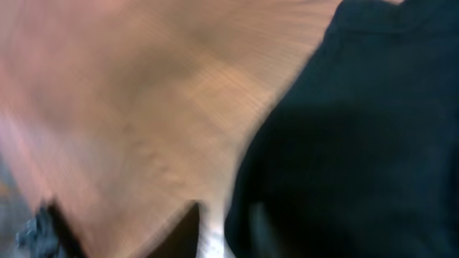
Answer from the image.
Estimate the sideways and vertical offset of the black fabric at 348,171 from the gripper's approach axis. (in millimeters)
Right: 120 mm, down: 64 mm
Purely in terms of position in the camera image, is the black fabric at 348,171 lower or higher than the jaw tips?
Higher
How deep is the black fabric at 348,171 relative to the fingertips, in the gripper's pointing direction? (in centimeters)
12.1 cm
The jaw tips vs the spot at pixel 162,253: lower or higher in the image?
Higher
